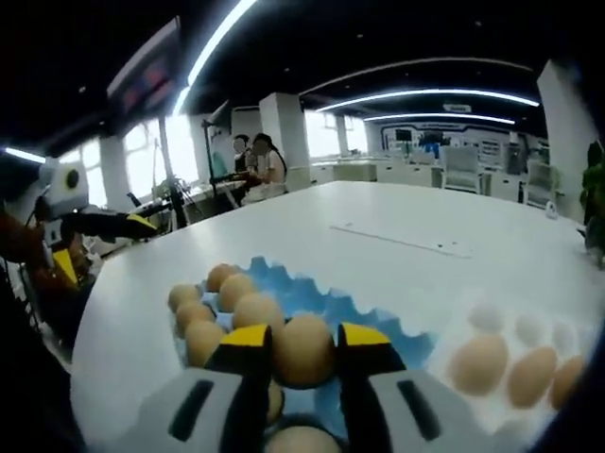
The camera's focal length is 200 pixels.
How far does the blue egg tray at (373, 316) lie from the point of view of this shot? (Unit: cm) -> 14.4 cm
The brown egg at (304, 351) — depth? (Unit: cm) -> 8.7 cm
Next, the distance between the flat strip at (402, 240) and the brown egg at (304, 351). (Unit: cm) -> 29.7 cm
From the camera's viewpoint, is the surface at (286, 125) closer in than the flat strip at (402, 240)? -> nope
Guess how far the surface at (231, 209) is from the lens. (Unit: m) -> 2.147 m
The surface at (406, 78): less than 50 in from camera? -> nope
